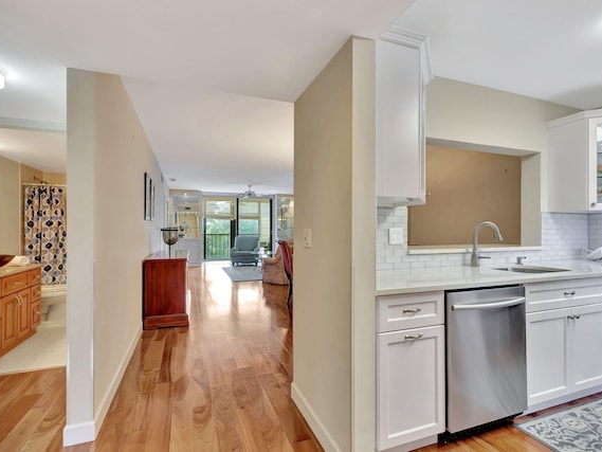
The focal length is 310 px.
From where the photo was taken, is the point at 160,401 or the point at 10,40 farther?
the point at 160,401

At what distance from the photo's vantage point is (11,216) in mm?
4495

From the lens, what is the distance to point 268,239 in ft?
37.0

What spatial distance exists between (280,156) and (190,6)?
3749mm

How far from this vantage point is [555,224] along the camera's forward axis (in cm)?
282

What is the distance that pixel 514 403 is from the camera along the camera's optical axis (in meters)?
1.79

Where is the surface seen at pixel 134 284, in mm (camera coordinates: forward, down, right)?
(3267, 597, -1701)

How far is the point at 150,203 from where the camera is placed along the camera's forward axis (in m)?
4.36

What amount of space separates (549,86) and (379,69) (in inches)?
76.4

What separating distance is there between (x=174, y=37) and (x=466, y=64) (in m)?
1.98

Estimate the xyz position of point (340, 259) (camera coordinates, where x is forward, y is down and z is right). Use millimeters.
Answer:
(1566, 171, 200)

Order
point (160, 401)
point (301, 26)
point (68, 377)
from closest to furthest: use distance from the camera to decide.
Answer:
point (301, 26)
point (68, 377)
point (160, 401)

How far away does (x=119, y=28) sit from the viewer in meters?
1.45

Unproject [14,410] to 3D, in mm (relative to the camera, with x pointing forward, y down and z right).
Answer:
(2099, 1197, -1860)

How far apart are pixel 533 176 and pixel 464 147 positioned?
83cm

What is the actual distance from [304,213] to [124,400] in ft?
5.85

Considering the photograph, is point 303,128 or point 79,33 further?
point 303,128

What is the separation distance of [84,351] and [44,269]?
3.86m

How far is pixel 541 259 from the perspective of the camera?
9.03 feet

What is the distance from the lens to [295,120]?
2261 mm

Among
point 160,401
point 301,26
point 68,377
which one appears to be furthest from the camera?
point 160,401

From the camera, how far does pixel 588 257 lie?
275cm

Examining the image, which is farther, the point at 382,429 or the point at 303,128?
the point at 303,128
